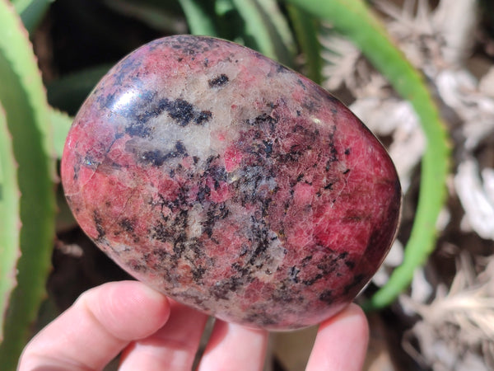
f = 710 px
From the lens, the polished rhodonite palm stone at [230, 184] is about 172 mm away.
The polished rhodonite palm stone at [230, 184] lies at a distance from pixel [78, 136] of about 40 mm.
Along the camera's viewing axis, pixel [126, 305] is 187 mm out.
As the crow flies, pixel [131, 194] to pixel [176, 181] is 12 mm.
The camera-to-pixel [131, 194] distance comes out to 173 mm.
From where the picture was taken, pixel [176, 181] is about 172 mm away.
